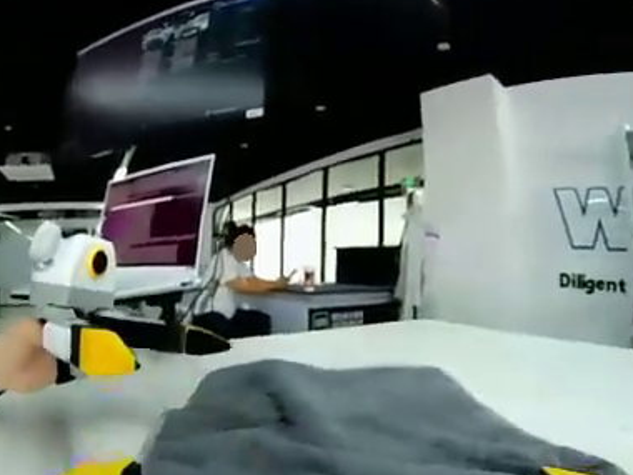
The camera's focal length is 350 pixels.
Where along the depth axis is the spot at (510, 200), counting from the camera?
around 2.36 m

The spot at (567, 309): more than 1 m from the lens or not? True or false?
true

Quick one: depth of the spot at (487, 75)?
around 2.47 m

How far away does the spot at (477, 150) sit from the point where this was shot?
around 2.54 m

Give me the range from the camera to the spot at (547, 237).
around 2.24 m

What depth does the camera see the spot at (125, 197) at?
around 0.76 m

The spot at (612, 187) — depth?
around 1.84 m

